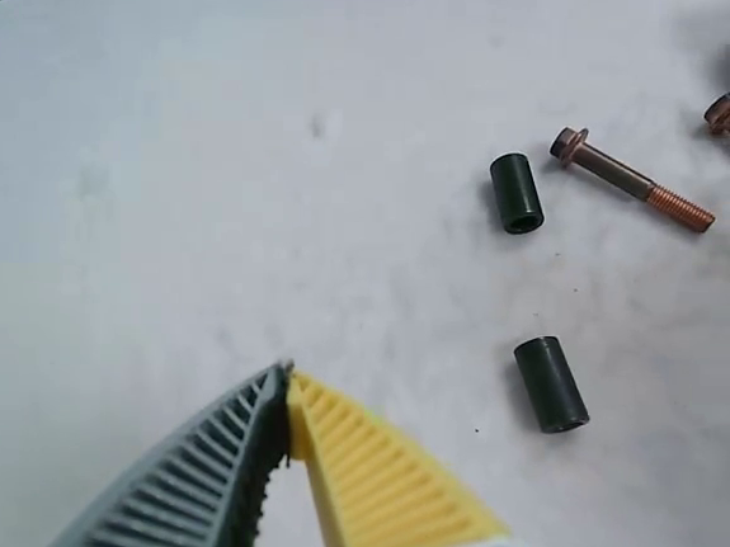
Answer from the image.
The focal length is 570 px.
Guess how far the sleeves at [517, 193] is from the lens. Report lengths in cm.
About 26.3cm.
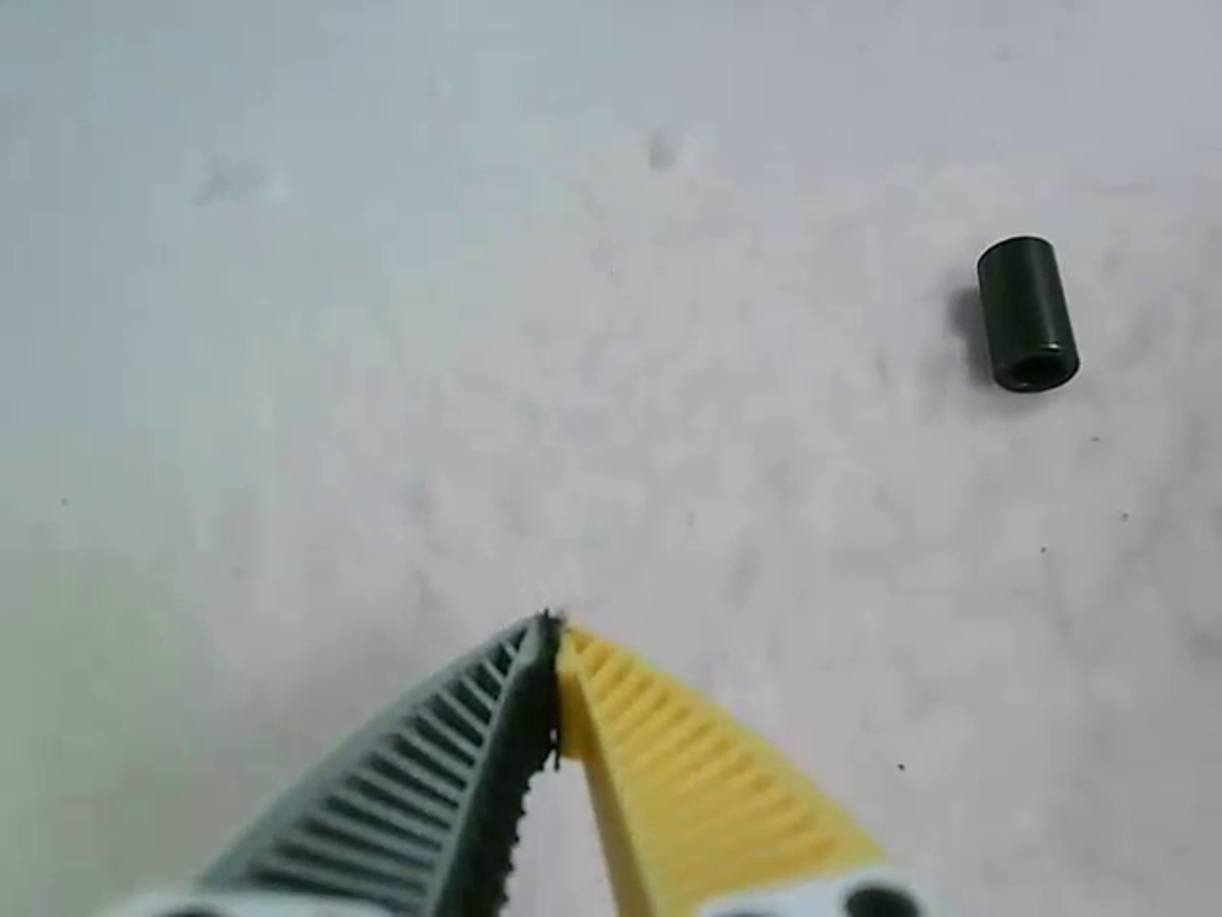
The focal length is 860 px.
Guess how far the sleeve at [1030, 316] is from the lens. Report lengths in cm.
About 19.8cm.
